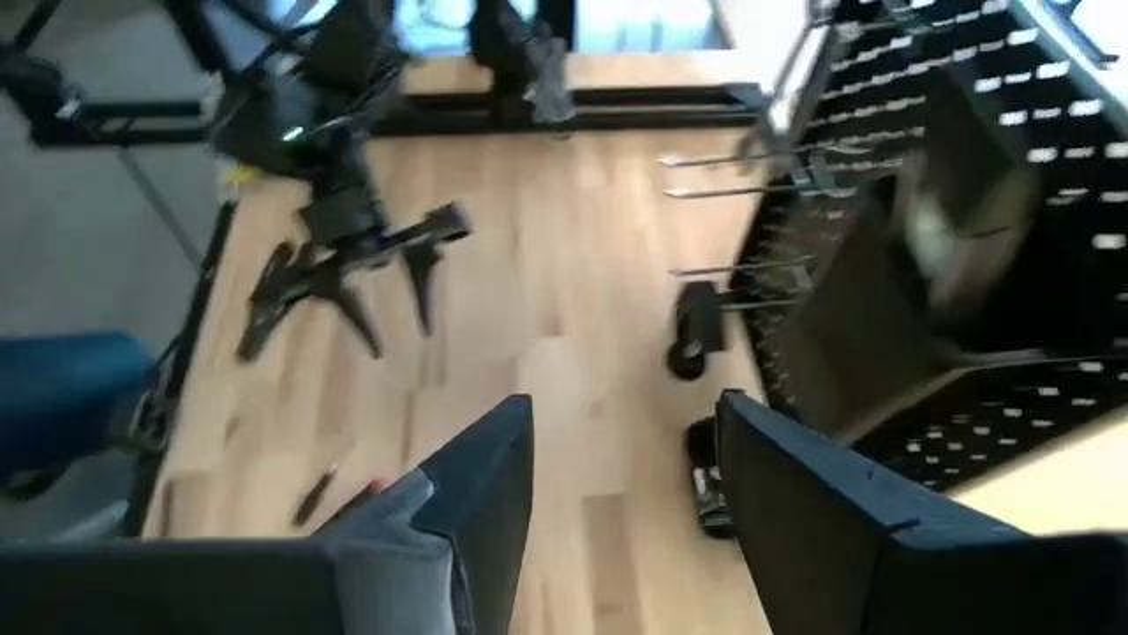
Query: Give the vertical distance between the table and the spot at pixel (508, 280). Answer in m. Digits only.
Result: 0.00
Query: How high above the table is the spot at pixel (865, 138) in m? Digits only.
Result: 0.31
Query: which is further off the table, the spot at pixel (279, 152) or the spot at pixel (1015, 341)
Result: spot at pixel (1015, 341)
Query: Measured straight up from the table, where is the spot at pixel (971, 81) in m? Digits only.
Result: 0.39
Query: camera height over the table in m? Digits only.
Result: 0.56
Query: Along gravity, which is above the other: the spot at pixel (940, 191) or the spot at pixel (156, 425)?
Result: spot at pixel (940, 191)
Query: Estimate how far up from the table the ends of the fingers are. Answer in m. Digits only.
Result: 0.46
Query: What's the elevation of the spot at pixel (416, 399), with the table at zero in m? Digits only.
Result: 0.00
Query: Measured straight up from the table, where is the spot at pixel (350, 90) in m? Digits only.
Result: 0.25
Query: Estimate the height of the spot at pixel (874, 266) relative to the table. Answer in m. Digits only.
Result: 0.26
